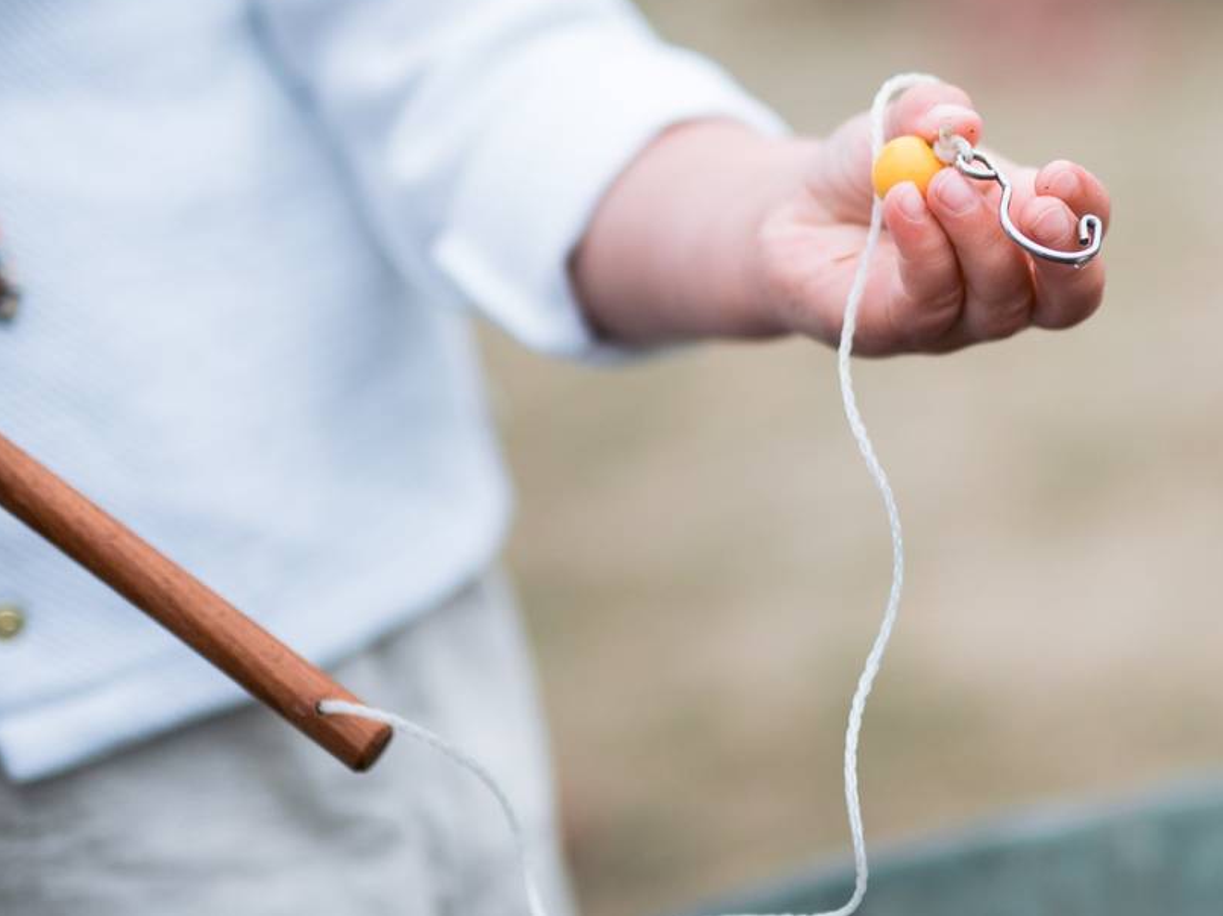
Query: Tell me how far into the scene the silver wire clasp sits, measured from the camera. In inches, please. Answer in JSON.
Result: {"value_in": 18.9}
Query: What's your best estimate of how long the silver wire clasp is? In inches, please. Answer in JSON.
Result: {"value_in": 1.5}
